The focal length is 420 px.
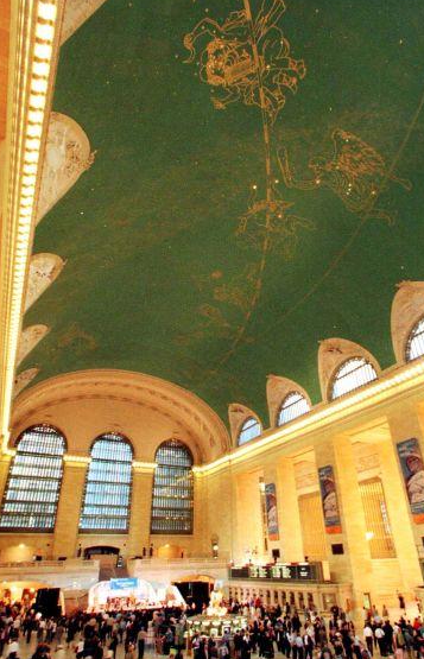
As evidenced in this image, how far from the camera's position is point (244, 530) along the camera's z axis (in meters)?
25.1

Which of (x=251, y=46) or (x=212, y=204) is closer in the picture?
(x=251, y=46)

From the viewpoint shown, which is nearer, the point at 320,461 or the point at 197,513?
the point at 320,461

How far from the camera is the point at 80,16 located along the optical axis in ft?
26.9

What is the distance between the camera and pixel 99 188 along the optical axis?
39.1 feet

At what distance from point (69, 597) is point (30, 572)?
240 cm

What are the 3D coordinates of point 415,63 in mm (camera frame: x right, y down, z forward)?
(4750, -6163, 9988)

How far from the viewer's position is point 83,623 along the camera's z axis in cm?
1591

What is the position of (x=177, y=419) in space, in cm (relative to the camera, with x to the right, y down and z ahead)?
(-254, 688, 3175)

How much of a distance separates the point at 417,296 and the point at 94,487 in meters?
23.6

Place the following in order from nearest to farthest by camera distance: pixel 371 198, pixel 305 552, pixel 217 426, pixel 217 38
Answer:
pixel 217 38
pixel 371 198
pixel 305 552
pixel 217 426

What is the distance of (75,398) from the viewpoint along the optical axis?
97.6 ft

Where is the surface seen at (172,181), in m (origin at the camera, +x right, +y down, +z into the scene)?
(-1.12, -4.36, 12.97)

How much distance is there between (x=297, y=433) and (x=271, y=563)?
673 cm

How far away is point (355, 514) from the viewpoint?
17.7 metres

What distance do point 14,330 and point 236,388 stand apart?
598 inches

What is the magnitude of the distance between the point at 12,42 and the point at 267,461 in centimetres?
2152

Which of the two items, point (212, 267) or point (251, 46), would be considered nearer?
point (251, 46)

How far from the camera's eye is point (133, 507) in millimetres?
28516

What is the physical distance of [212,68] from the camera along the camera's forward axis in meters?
10.7

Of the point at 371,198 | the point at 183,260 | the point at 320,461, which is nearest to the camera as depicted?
the point at 371,198

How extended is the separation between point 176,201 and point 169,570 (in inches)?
808

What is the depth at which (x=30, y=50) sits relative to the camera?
6292mm
